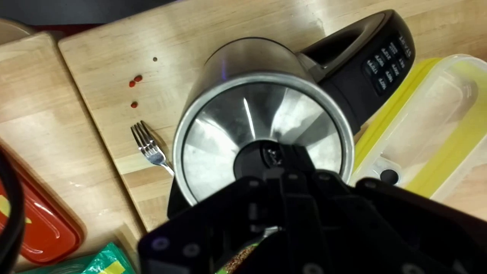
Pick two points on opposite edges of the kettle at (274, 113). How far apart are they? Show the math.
Real size ≈ 14.4 cm
Edges: (175, 134), (395, 89)
Size in pixels = √((395 - 175)² + (134 - 89)²) = 225 px
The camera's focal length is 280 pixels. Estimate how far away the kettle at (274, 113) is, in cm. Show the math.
Distance from the camera = focal length · real size / size in pixels = 280 · 14.4 / 225 = 17.9 cm
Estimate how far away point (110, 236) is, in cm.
46.6
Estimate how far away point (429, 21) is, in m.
0.35
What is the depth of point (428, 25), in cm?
35.3
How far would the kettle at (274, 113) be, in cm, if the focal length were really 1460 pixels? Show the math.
Distance from the camera = focal length · real size / size in pixels = 1460 · 14.4 / 225 = 93.4 cm
